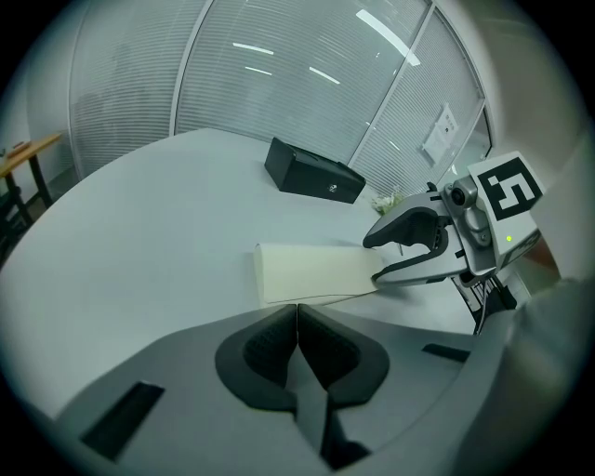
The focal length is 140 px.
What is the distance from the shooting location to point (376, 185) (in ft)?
3.370

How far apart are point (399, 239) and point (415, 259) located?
61mm

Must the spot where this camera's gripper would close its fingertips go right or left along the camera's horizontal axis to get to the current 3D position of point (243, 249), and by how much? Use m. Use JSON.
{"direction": "left", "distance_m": 0.069}

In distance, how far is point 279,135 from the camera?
68.1 cm

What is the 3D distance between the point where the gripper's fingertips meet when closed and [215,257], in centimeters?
9.8

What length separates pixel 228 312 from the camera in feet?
0.320

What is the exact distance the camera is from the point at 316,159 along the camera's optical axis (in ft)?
1.126

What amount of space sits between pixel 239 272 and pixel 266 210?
0.380ft

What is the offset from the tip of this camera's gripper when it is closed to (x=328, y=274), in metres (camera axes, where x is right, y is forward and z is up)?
(0.023, 0.033, 0.014)

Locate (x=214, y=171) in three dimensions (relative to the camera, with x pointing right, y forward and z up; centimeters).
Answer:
(-17.1, 24.4, 13.2)

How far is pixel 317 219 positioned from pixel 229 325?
216 mm

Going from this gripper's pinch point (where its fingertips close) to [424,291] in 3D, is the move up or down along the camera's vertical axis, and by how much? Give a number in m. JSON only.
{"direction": "down", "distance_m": 0.063}

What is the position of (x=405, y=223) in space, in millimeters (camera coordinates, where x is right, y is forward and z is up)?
(137, 156, 17)

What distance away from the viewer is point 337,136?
73.2cm

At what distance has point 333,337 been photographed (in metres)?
0.066

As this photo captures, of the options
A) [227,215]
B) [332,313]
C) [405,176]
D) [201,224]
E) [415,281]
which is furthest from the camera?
[405,176]

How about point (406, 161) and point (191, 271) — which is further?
point (406, 161)

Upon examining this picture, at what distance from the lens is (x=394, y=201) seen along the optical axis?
0.436 m

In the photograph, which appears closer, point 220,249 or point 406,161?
point 220,249

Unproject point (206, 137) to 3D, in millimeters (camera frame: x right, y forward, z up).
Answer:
(-354, 415, 383)

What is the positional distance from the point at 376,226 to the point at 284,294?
142 mm

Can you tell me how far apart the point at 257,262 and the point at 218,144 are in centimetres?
47.7

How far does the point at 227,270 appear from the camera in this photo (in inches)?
4.84

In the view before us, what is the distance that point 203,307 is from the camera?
3.61 inches

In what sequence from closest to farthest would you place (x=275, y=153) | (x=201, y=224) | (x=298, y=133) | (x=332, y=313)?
(x=332, y=313) → (x=201, y=224) → (x=275, y=153) → (x=298, y=133)

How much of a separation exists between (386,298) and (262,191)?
0.887 feet
